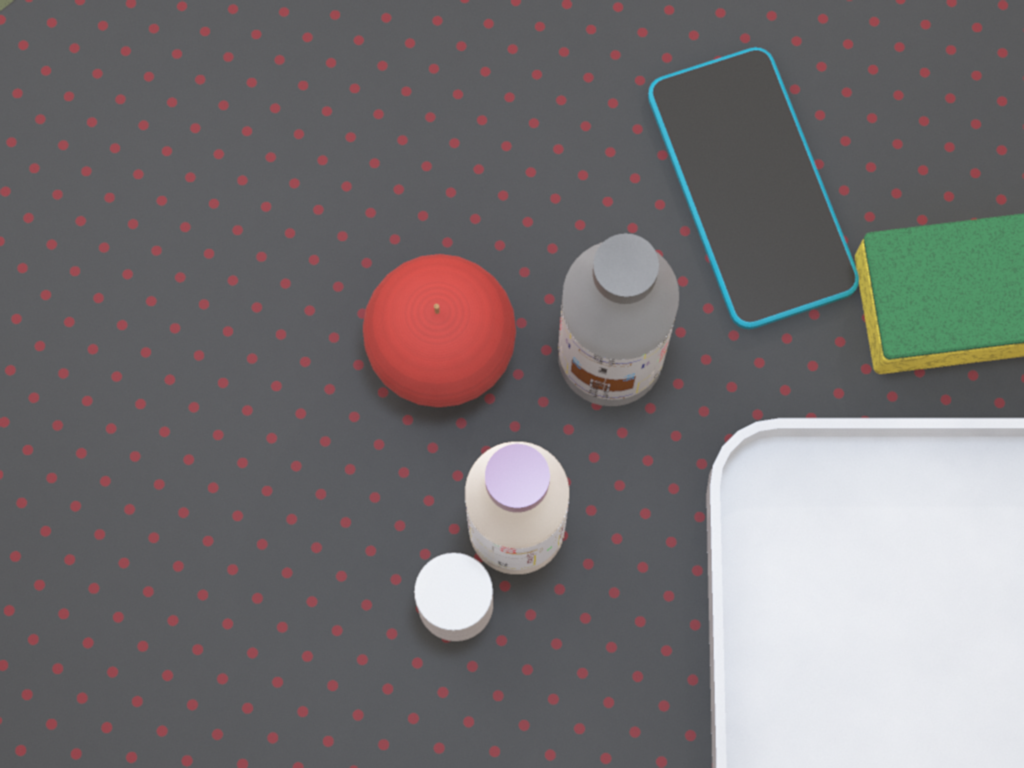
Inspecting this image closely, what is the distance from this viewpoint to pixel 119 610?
1.137 m

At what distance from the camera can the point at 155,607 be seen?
1.138 m

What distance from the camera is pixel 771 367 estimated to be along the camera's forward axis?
116.8cm

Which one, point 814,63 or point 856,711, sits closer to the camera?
point 856,711

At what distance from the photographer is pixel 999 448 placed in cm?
115.4

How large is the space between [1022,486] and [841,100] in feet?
0.759

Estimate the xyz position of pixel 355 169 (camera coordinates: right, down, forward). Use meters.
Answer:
(-0.085, -0.116, 1.195)

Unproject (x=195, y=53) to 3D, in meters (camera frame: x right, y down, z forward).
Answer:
(-0.173, -0.181, 1.211)

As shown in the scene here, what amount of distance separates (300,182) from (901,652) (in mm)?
403

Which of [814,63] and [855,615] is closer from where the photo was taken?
[855,615]

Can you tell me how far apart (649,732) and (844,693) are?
3.98 inches

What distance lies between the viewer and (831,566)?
1.140 metres

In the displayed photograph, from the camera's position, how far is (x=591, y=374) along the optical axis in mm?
1108

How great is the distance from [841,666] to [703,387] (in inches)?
6.37

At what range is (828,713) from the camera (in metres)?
1.121

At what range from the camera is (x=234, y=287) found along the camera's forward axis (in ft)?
3.867
